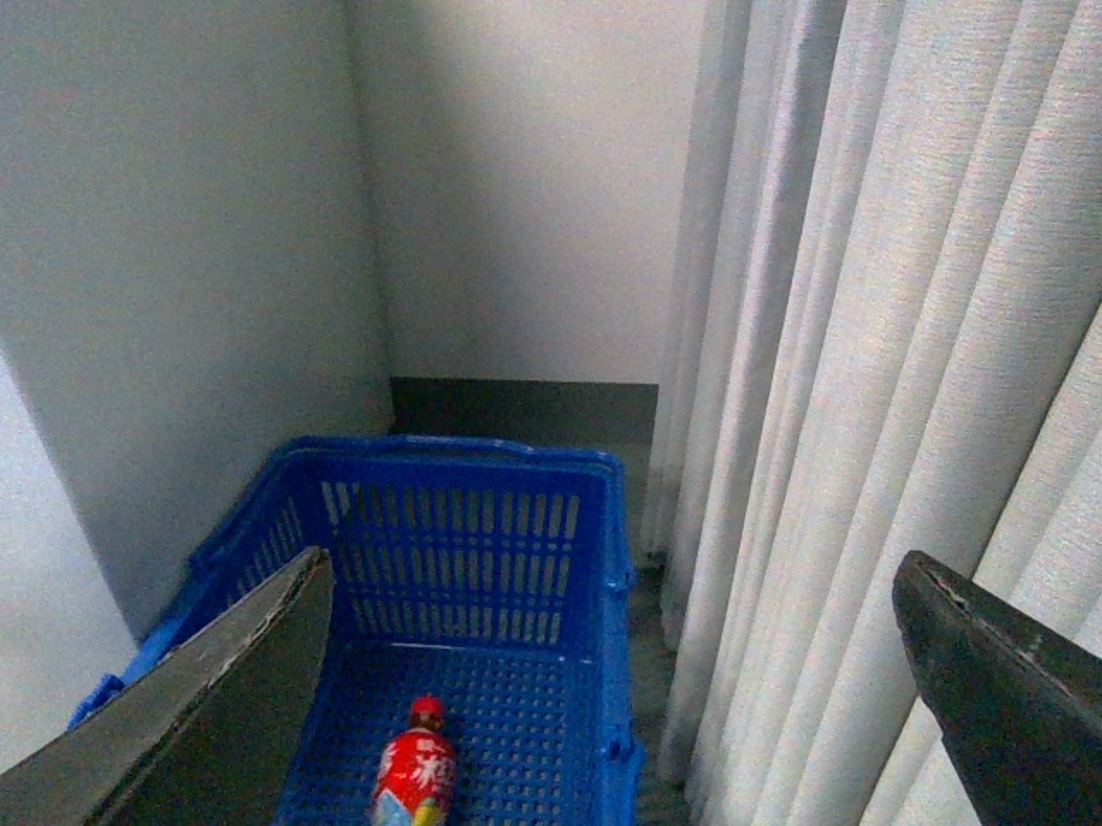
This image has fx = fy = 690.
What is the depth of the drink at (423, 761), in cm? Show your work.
True span ≈ 6.4 cm
Opposite edges: (381, 757), (454, 765)
Span in the image = √((454 − 381)² + (765 − 757)²) = 73 px
Distance from the camera = focal length × true span ÷ span in the image = 690 × 6.4 ÷ 73 = 60.5 cm
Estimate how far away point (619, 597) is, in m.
0.493
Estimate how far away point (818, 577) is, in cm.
38.0
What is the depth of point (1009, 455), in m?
0.256
